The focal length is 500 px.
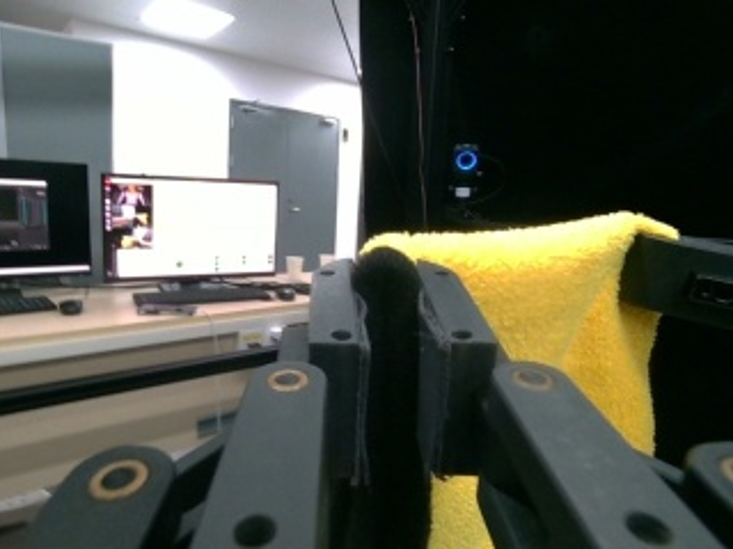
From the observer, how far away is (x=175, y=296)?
5.115 ft

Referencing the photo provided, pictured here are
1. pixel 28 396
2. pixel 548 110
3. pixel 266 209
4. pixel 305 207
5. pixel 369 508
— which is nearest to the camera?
pixel 369 508

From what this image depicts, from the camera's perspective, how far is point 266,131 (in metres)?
5.12

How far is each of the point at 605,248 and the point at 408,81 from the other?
54.34 inches

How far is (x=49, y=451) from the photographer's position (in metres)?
1.22

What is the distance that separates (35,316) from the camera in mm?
1280

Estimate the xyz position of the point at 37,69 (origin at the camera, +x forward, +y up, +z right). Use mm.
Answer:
(1557, 679, -1087)

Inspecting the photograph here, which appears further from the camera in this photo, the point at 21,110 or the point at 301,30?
the point at 301,30

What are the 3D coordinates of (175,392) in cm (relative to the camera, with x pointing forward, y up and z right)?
(142.2, -34.7, -56.3)

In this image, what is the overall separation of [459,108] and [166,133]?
369.8 cm

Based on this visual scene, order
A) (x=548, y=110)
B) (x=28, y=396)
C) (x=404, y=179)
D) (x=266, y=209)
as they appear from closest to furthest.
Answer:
(x=28, y=396) < (x=548, y=110) < (x=404, y=179) < (x=266, y=209)

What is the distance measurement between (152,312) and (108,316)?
0.12 m

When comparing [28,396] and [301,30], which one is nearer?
[28,396]

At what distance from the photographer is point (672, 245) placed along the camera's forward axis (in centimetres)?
16.2

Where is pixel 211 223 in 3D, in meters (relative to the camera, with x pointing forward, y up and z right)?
(1.745, 0.185, -0.555)

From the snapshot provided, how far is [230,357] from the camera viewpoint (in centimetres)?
115.0

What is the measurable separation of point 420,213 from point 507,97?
15.57 inches

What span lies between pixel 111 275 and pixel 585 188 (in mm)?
1428

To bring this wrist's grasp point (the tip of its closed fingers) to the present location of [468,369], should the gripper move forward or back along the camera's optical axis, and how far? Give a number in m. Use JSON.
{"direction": "back", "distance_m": 0.046}

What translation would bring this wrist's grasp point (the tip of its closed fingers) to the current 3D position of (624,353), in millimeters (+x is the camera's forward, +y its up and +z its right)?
(62, -19, 86)

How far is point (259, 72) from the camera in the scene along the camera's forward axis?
4.96 metres

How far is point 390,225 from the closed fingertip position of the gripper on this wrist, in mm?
1366

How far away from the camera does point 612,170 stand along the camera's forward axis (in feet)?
3.99

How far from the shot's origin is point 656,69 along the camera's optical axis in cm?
111.6

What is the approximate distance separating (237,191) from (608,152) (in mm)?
1187

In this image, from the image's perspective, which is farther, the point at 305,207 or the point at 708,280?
the point at 305,207

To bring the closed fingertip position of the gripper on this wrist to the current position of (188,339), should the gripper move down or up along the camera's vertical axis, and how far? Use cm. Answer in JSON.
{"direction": "down", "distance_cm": 17.9}
